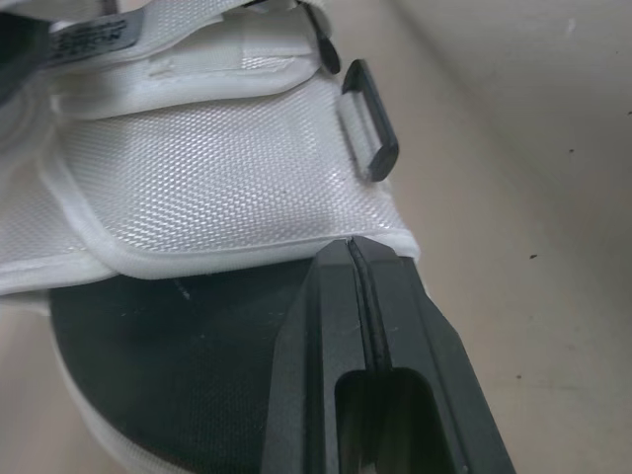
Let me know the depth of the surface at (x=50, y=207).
0.103 m
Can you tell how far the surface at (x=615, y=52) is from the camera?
0.181 m
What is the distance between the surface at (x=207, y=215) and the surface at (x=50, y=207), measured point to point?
0.044 m
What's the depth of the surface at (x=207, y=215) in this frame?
0.099 m
